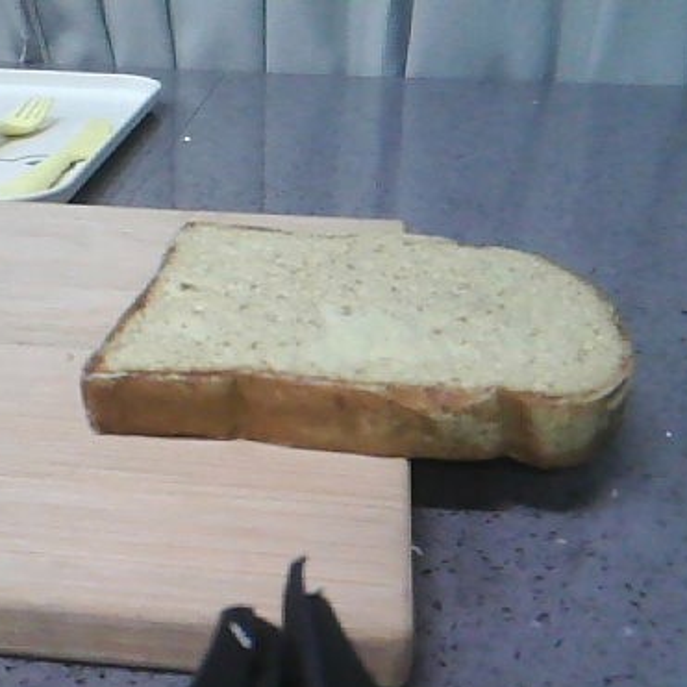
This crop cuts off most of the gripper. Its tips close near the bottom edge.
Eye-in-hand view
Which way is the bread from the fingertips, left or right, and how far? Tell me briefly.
Looks like 31 mm to the right.

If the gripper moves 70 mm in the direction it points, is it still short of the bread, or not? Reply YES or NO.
YES

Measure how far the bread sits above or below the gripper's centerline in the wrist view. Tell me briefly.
3 mm up in the tool frame.

